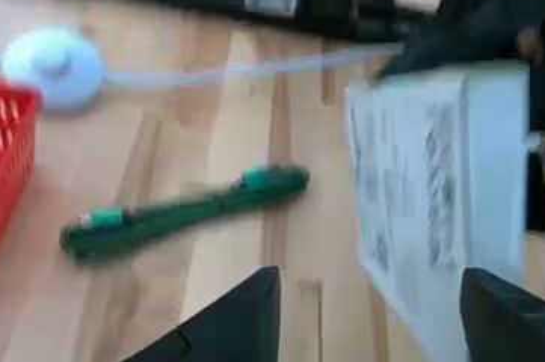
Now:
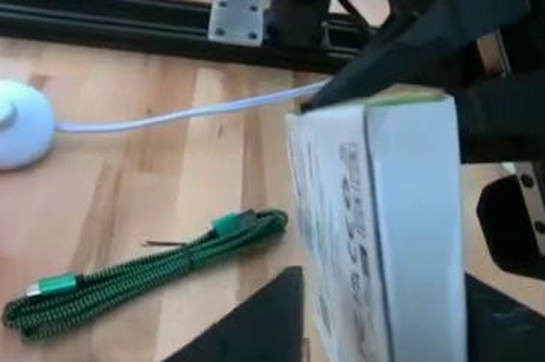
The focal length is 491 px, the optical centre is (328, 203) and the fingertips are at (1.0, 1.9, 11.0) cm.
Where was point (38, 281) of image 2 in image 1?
[89, 212]
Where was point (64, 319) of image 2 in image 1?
[110, 247]
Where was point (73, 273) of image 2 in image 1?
[119, 207]
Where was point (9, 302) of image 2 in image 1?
[65, 227]
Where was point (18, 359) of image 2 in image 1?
[72, 277]
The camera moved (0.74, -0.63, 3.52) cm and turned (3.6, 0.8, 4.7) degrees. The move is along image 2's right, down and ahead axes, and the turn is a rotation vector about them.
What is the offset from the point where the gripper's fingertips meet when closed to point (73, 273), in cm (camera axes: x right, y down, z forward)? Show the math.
Match in image 1: (119, 207)
Lens distortion: small
With the camera's turn undone = (119, 207) rotated by (-3.6, -0.8, -4.7) degrees = (112, 256)
Shift in x = 112 - 73 = 39 px
Pixels from centre = 112 - 328 = -216 px
Depth = (focal length * move right - pixels from centre * move ahead) / shift = (491 * 0.74 - (-216) * 3.52) / 39 = (363.34 - (-760.32)) / 39 = 1123.66 / 39 = 28.8 cm
Right of the camera ≈ -15.2 cm
Down from the camera ≈ 4.1 cm
Offset = (right, down, depth) - fingertips = (-15.2, 4.1, 28.8) - (1.0, 1.9, 11.0) = (-16.2, 2.2, 17.8) cm
Would closing now pinch that exact spot? no
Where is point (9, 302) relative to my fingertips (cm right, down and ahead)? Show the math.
Match in image 1: (65, 227)
Lens distortion: small
With the camera's turn undone = (65, 227) rotated by (-3.6, -0.8, -4.7) degrees = (59, 280)
Shift in x = 59 - 9 = 50 px
Pixels from centre = 59 - 328 = -269 px
Depth = (focal length * move right - pixels from centre * move ahead) / shift = (491 * 0.74 - (-269) * 3.52) / 50 = (363.34 - (-946.88)) / 50 = 1310.22 / 50 = 26.2 cm
Right of the camera ≈ -17.3 cm
Down from the camera ≈ 5.3 cm
Offset = (right, down, depth) - fingertips = (-17.3, 5.3, 26.2) - (1.0, 1.9, 11.0) = (-18.3, 3.4, 15.2) cm
Would closing now pinch that exact spot? no
